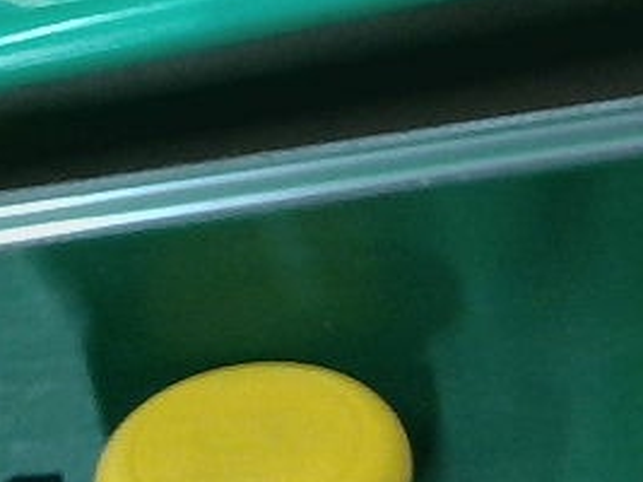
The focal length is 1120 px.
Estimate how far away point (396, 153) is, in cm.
15.3
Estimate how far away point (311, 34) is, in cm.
21.2
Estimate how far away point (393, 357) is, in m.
0.15
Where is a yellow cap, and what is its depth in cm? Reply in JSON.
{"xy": [249, 478], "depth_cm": 13.8}
